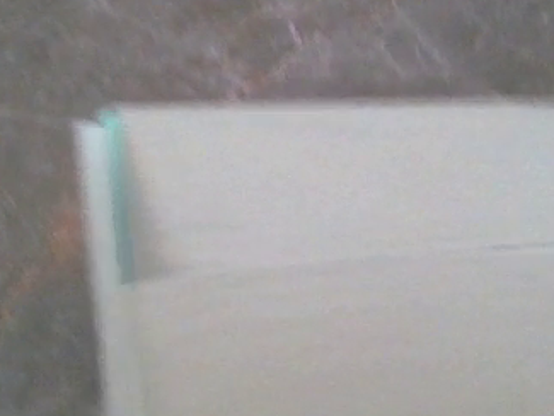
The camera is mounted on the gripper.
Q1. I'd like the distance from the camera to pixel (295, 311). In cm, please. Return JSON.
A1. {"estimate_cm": 17.5}

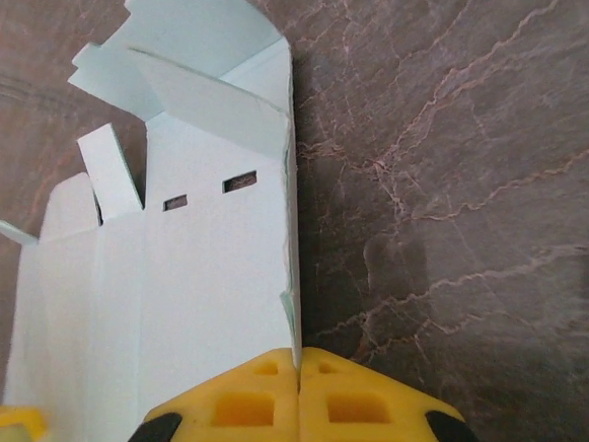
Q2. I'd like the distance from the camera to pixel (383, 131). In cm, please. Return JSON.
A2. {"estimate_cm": 11.5}

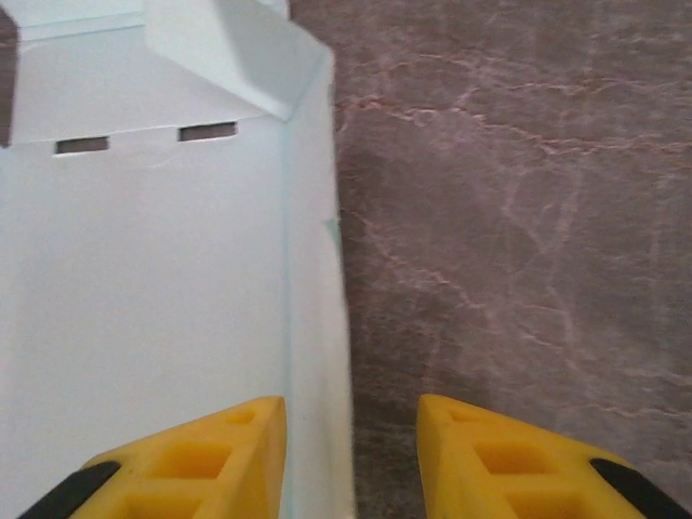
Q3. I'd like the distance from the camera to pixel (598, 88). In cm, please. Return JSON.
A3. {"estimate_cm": 12.4}

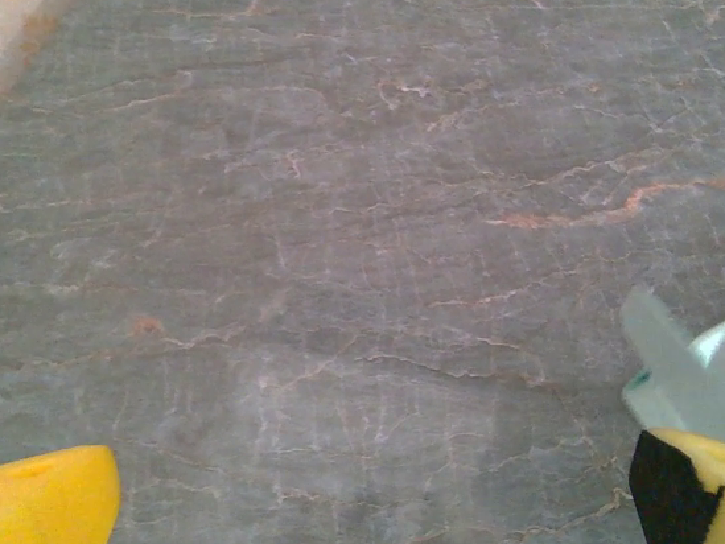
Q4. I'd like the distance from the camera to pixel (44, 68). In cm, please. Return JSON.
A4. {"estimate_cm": 39.1}

